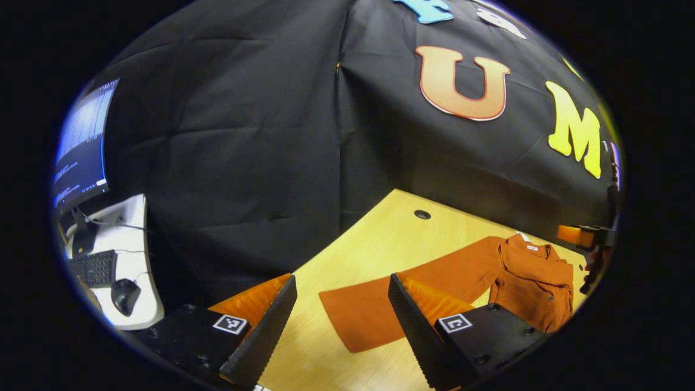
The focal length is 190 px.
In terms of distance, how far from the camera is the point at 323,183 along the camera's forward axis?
690 mm

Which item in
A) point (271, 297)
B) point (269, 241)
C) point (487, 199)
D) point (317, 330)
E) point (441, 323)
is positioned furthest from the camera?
point (269, 241)

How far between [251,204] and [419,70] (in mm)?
757

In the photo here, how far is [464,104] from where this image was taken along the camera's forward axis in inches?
17.21

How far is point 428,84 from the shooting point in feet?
1.540

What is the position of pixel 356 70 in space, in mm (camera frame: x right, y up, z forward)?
(33, 510, 542)

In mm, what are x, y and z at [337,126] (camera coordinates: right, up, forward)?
(-37, 283, 641)

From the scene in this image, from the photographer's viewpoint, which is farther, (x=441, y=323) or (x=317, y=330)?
(x=317, y=330)

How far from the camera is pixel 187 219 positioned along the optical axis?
1.507ft

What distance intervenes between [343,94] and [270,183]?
1.440ft

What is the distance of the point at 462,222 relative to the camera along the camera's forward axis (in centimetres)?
51.4

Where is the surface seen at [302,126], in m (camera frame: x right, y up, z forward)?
(-0.147, 0.261, 0.579)

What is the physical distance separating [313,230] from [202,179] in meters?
0.467

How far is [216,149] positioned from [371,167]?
54.6 cm

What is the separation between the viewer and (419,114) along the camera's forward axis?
0.522 m

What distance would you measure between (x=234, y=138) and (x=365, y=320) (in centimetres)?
60.1

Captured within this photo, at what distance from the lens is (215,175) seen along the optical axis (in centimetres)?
48.2

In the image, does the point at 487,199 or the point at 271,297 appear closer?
the point at 271,297

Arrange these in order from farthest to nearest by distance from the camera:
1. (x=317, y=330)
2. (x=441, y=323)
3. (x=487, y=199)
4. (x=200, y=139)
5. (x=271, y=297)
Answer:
(x=487, y=199) > (x=200, y=139) > (x=317, y=330) > (x=271, y=297) > (x=441, y=323)

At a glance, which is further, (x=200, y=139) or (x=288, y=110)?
(x=288, y=110)

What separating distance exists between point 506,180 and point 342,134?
1.935ft

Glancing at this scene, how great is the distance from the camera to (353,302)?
0.238 meters

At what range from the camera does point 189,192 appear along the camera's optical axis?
446 mm
